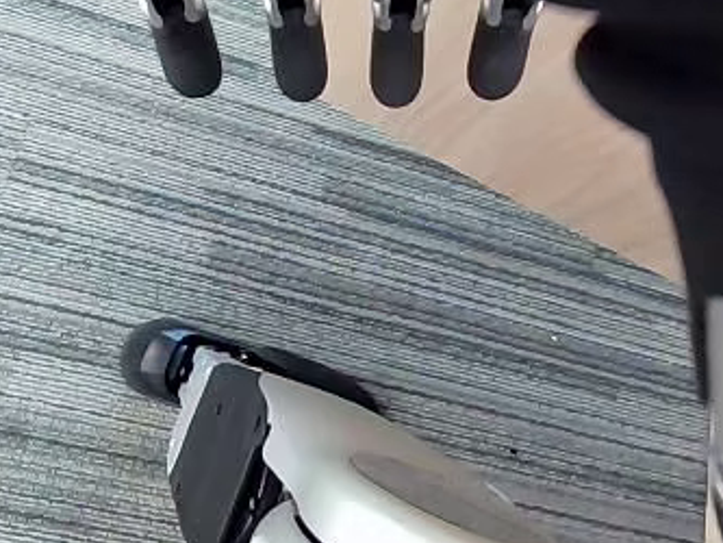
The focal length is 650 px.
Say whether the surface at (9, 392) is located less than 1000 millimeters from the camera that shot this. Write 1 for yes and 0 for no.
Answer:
1
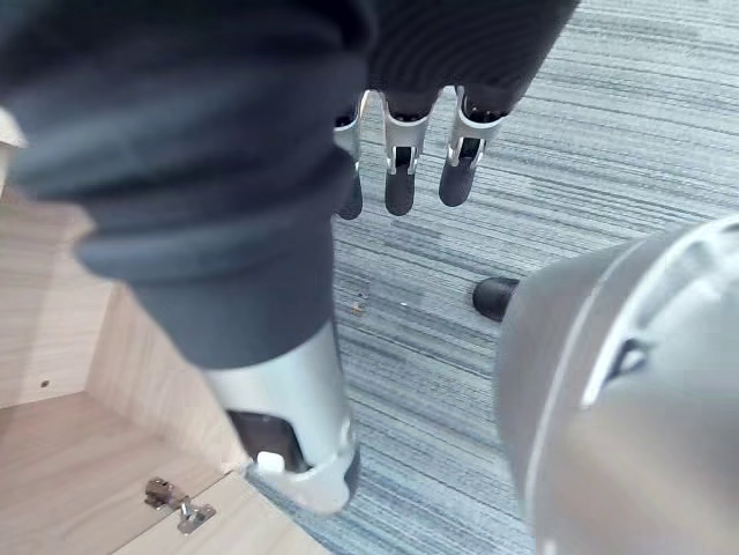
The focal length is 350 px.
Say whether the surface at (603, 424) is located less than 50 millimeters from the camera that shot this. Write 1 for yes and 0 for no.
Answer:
0
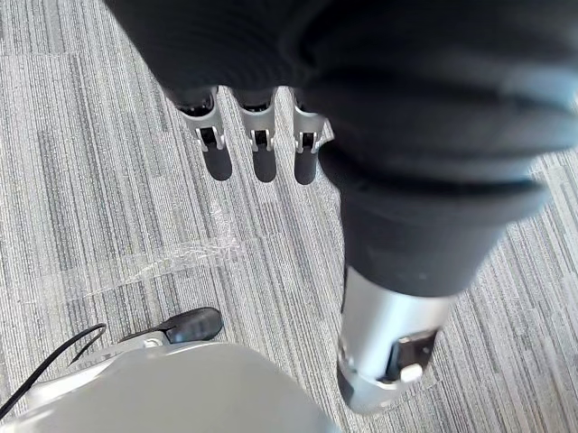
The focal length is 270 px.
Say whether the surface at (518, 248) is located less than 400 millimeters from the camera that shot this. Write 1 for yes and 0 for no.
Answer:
0
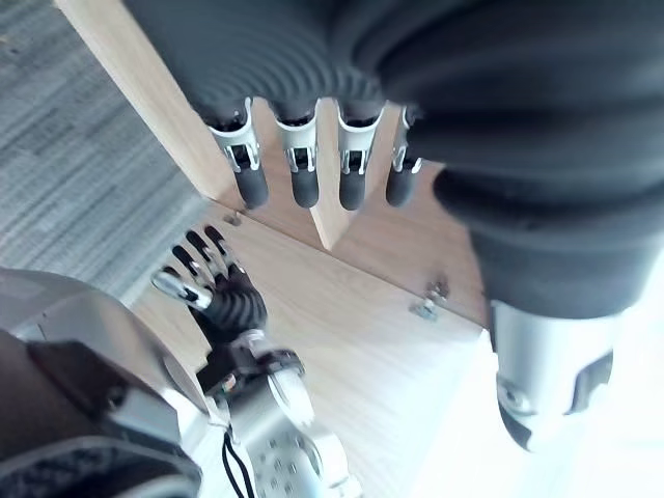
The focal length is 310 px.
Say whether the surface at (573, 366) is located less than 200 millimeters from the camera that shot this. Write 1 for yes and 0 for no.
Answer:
1
